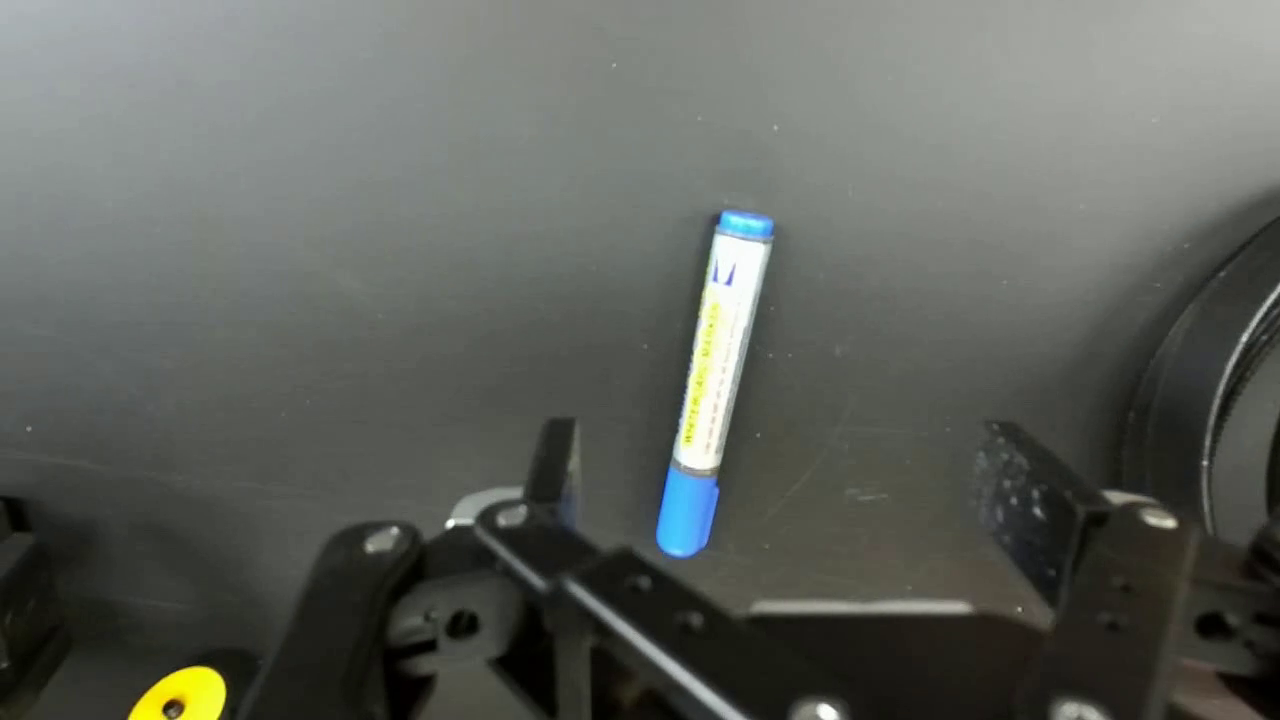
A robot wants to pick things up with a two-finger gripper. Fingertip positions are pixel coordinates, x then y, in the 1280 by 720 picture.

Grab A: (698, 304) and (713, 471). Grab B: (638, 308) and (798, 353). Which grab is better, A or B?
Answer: B

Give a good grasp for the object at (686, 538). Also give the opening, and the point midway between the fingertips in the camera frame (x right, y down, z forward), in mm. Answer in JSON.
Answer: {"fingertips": [[653, 380], [760, 394]], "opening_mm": 39, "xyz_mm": [22, 9, 263]}

